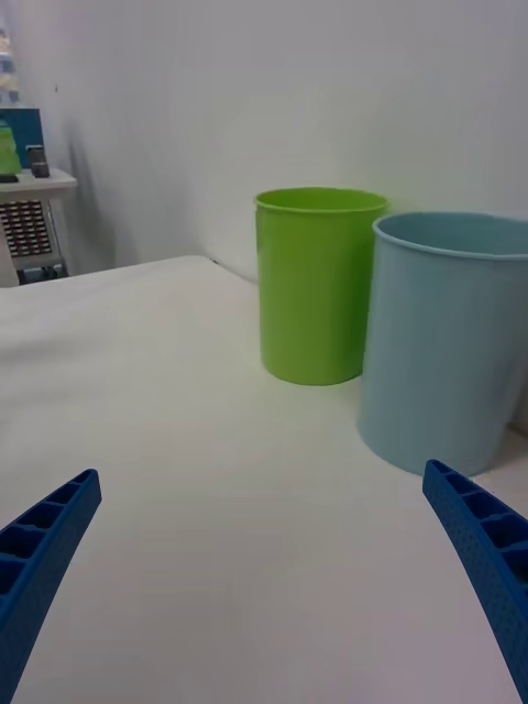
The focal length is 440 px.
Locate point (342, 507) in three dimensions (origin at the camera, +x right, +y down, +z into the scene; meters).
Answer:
(0.075, 0.138, 0.390)

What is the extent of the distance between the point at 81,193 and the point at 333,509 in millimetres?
2113

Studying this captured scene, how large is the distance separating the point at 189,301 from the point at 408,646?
65.0 centimetres

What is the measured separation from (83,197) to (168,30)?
1331mm

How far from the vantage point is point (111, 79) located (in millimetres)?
1282

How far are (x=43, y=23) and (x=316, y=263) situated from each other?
2024mm

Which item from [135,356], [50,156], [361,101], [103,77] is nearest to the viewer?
[361,101]

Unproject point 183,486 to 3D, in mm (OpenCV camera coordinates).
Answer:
(-73, 125, 411)

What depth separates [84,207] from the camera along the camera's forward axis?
210.4 centimetres

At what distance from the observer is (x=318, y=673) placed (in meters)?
0.272

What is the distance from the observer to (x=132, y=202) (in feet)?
4.738

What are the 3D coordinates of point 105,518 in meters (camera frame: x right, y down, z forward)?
(-0.136, 0.144, 0.379)

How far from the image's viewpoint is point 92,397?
1.780 ft

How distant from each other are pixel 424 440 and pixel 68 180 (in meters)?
1.475

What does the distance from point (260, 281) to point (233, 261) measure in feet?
1.390

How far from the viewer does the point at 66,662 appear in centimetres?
27.7

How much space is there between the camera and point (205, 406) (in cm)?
52.6

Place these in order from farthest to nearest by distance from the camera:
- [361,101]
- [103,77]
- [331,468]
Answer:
[103,77] → [361,101] → [331,468]

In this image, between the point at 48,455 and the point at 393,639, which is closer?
the point at 393,639

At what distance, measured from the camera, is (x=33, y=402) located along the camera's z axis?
0.533 m

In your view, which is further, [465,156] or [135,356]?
[135,356]

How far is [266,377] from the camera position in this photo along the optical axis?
58.2cm

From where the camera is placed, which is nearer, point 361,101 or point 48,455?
point 48,455
